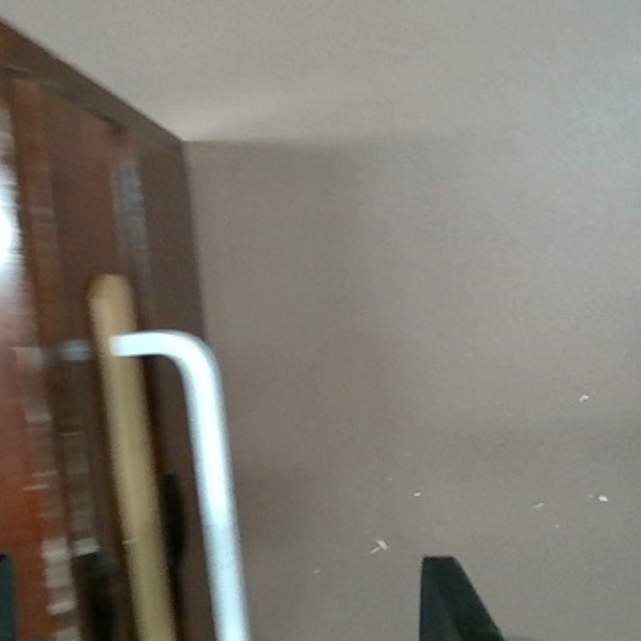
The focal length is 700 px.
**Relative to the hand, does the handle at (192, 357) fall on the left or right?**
left

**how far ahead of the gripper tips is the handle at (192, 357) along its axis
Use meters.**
0.086 meters

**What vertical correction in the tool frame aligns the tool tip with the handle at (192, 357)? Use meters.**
up by 0.045 meters

